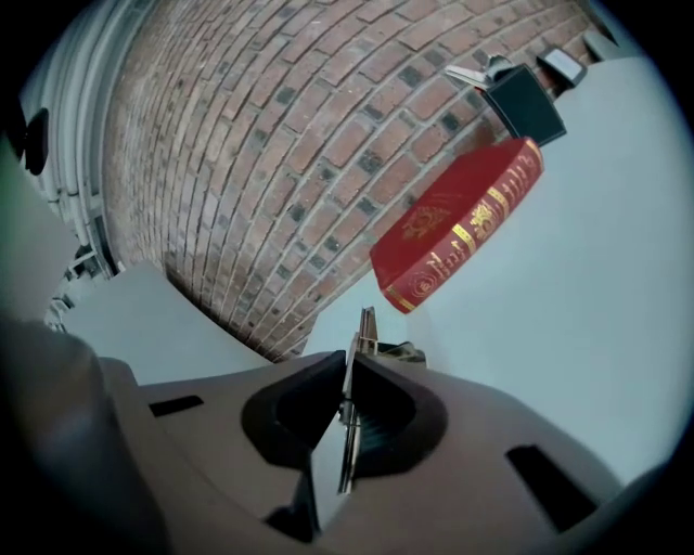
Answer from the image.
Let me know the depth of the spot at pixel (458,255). About 15.0 cm.
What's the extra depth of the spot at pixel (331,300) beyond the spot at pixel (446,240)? About 32.6 cm.
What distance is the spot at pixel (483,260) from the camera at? About 14.3 cm.
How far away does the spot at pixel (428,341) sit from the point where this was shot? About 14.2 cm.
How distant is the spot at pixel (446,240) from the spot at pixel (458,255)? About 2.1 cm.
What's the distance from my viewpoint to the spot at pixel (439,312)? About 15.4 cm.
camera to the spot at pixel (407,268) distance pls About 17.1 cm.
